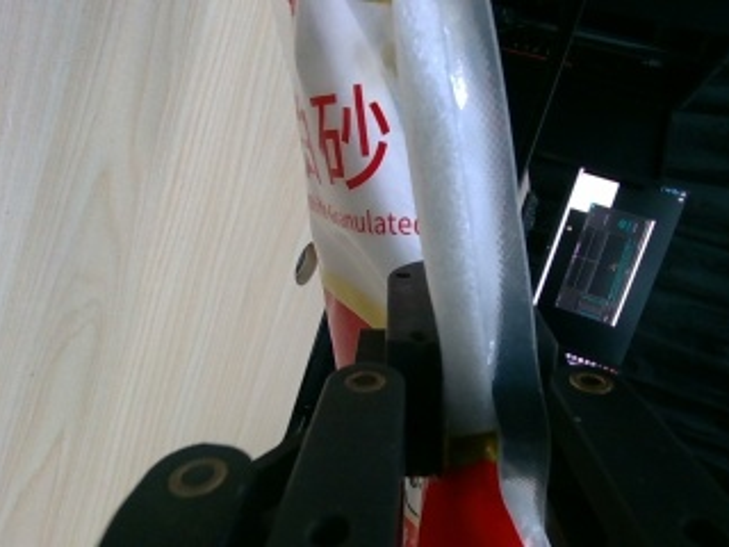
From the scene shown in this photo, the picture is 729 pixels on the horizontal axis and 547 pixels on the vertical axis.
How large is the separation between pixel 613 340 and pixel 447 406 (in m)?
1.568

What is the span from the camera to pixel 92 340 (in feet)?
0.996

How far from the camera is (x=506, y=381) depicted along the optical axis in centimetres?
7.9

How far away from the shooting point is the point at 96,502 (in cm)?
35.6

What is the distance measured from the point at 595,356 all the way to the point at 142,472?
1.394m

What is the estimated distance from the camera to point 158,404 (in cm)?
38.0

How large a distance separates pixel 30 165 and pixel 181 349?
183 millimetres

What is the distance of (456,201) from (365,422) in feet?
0.117

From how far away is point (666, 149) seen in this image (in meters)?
1.370

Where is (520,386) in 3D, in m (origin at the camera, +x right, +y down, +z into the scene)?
(0.026, 0.018, 0.079)

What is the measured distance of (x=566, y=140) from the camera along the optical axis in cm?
140.8

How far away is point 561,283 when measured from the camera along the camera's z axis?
1469 millimetres

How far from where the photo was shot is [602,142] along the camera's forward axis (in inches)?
54.75

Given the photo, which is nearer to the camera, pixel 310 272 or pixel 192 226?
pixel 192 226

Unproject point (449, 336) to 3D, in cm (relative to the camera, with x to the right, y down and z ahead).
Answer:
(1.4, 1.0, 8.0)

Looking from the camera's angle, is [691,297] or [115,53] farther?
[691,297]

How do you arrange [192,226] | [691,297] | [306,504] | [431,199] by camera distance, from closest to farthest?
[306,504] < [431,199] < [192,226] < [691,297]

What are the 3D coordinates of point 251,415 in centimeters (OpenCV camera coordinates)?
(-11.8, 15.1, 53.4)

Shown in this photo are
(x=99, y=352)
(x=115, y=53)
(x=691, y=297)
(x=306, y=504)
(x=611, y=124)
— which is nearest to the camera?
(x=306, y=504)

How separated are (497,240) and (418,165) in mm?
18

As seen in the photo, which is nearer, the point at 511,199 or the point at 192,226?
the point at 511,199

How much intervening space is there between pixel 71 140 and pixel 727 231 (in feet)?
5.968

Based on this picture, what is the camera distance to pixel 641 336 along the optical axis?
160.6 cm
